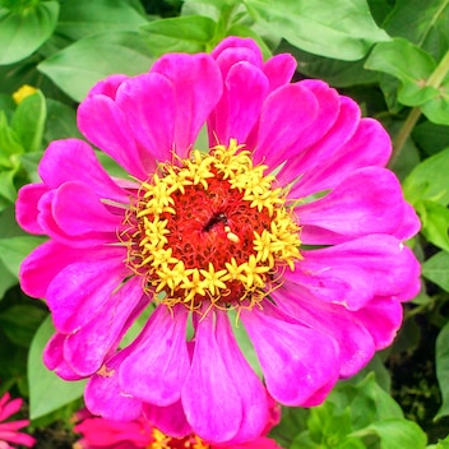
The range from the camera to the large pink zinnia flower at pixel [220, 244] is 253 mm.
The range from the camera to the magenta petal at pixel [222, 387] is 243 mm.
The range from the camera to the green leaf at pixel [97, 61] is 313 mm.
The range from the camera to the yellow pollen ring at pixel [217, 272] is 252 mm.
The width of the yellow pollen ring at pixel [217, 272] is 37 mm.
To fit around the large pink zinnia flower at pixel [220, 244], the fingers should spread 88 mm.
